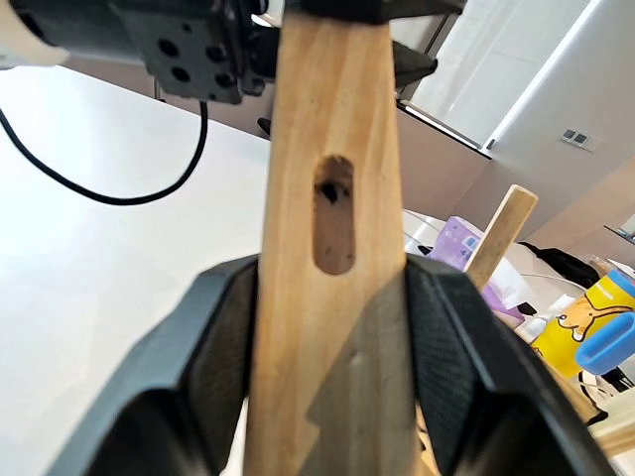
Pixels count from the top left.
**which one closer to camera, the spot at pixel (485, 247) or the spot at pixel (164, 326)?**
spot at pixel (164, 326)

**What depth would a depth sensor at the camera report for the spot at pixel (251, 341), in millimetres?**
81

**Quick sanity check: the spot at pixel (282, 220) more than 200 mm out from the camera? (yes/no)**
No

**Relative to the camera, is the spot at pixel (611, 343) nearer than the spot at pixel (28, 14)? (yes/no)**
No

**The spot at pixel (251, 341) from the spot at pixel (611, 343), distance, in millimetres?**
525

